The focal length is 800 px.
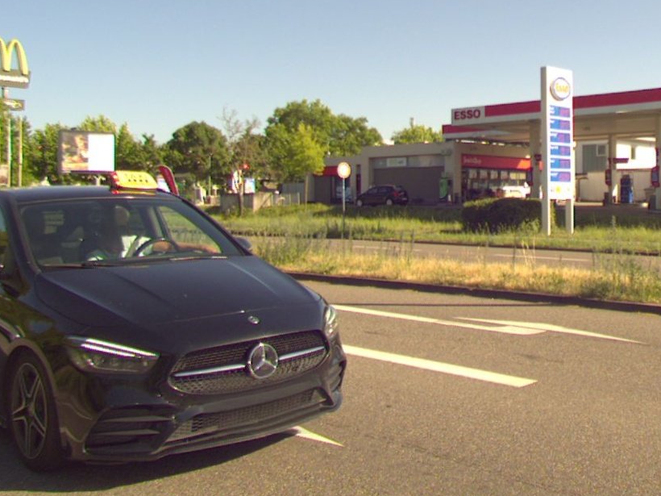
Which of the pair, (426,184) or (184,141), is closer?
(426,184)

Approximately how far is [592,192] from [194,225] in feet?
204

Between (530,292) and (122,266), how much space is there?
6.35 metres

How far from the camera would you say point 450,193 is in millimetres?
53176

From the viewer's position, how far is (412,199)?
57.5 metres

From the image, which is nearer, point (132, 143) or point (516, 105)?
point (516, 105)

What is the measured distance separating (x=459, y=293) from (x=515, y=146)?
5053 centimetres

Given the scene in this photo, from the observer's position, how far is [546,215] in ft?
98.7

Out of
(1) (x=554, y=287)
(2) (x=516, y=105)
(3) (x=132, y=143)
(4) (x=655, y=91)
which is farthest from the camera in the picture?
(3) (x=132, y=143)

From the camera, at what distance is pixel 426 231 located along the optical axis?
35.6 m

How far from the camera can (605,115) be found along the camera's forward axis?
37168 millimetres

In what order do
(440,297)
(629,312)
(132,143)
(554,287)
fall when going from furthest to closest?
(132,143) > (440,297) > (554,287) > (629,312)

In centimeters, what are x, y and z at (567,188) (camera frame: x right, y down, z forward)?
(937, -223, 3080)

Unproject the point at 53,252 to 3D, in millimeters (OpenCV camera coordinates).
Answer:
(-1964, 14, 6244)

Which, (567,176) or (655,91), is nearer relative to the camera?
(567,176)

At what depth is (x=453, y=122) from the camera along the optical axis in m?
44.9

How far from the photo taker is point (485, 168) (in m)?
56.3

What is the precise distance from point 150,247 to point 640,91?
33.7 meters

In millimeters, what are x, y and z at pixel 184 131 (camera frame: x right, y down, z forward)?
(-13033, -10436, 75549)

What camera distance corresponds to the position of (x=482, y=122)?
4329 cm

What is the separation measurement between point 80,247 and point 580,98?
116 ft

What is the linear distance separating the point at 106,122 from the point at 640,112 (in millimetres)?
51875

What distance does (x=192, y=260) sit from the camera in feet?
17.9
